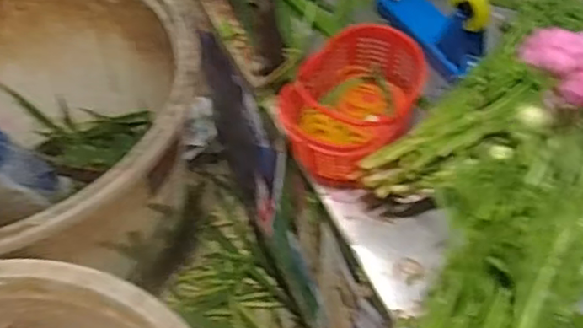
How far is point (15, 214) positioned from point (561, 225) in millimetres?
1006

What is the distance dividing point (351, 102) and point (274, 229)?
46.9 centimetres

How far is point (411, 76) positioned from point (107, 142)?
1.200 meters

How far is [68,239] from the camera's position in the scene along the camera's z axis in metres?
1.116

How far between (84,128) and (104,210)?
29.63 inches

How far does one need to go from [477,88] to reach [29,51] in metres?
1.243

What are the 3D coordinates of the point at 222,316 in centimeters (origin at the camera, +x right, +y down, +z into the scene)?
(-14.8, 34.3, 148.8)

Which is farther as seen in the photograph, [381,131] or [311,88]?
[311,88]

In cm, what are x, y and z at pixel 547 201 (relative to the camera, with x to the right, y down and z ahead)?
(14.1, 2.1, 33.7)

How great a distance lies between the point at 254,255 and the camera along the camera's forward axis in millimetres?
1566

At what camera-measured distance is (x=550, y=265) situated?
327 millimetres

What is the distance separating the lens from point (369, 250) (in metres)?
0.745

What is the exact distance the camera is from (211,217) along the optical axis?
5.446 feet

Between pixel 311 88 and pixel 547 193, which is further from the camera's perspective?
pixel 311 88

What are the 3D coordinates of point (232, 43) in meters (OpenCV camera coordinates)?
(-0.083, -0.178, 0.934)

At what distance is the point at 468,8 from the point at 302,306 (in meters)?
0.720

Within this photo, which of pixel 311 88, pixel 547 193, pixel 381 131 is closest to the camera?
pixel 547 193

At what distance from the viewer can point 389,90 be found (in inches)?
33.51

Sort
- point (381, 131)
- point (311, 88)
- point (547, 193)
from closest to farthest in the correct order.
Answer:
point (547, 193) → point (381, 131) → point (311, 88)

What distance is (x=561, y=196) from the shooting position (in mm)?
334

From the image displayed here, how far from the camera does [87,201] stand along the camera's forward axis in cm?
108.1

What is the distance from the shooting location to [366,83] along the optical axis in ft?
2.838
